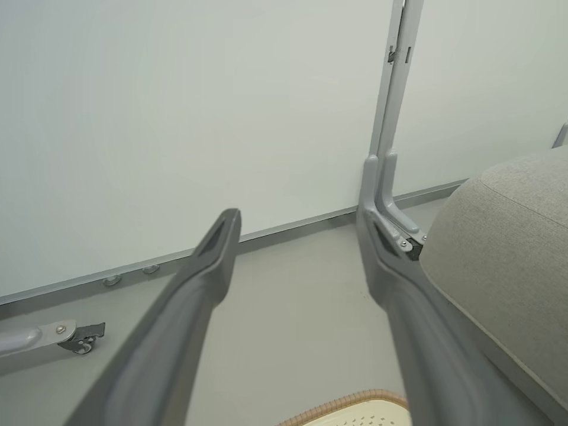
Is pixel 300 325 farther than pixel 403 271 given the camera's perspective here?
Yes

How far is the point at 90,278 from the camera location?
0.63 metres

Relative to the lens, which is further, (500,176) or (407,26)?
(407,26)

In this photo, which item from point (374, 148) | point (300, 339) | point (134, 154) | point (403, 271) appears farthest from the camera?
point (374, 148)

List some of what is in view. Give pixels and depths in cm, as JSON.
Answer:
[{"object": "seat", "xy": [538, 260], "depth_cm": 38.5}]

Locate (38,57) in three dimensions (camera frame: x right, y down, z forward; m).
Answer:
(-0.359, -0.228, 0.407)

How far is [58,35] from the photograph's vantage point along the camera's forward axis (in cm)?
40.4

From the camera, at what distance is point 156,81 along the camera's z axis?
1.595ft

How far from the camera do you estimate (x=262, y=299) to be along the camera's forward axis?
672 millimetres

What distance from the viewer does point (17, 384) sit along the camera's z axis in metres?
0.52

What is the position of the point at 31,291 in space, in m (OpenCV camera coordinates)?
(-0.520, 0.162, 0.593)

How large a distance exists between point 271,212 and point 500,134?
844 mm

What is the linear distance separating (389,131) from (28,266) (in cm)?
86.2

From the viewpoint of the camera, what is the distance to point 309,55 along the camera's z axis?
56.6cm

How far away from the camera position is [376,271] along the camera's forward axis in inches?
3.41

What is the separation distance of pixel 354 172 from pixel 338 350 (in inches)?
17.28

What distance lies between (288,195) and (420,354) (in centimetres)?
67.0

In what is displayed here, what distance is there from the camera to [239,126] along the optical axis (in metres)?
0.59
